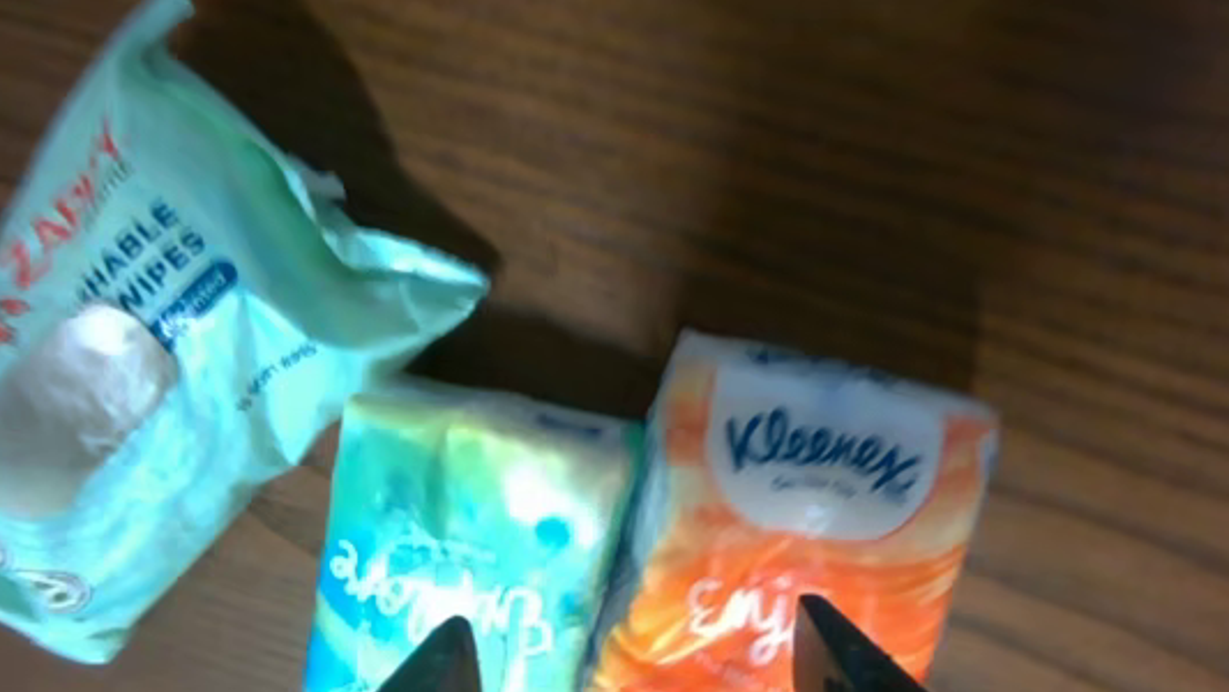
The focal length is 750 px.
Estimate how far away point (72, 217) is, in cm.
12.1
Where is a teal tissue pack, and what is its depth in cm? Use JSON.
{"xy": [478, 474], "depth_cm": 12.7}
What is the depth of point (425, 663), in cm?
8.0
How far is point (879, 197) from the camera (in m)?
0.137
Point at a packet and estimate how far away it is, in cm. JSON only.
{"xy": [187, 307], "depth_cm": 12.0}
